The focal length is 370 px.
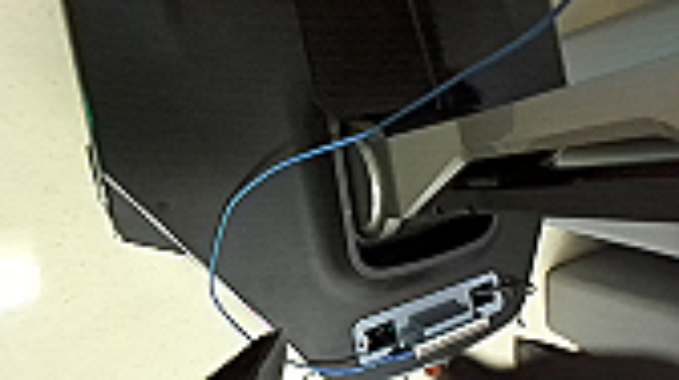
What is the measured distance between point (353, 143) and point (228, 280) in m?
0.192

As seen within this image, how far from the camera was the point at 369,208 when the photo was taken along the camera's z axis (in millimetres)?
373

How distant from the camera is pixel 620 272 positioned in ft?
3.329

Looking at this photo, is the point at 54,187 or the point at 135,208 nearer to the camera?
the point at 135,208

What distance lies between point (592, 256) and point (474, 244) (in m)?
0.926

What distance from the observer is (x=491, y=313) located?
510 millimetres

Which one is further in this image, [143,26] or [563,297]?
[563,297]

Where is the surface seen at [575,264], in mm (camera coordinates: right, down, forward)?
(715, 226, 1107)

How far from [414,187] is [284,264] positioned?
162 millimetres

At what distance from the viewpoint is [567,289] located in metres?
1.050

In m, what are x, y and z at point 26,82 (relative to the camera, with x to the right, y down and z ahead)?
(-0.490, -0.168, 0.573)

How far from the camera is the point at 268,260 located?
392mm

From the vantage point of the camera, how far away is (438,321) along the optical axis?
0.459 metres

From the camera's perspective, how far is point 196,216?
14.55 inches

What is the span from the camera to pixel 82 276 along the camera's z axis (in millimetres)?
612

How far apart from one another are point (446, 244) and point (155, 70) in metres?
0.389

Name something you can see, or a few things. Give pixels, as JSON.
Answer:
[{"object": "blue cable", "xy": [301, 155]}]
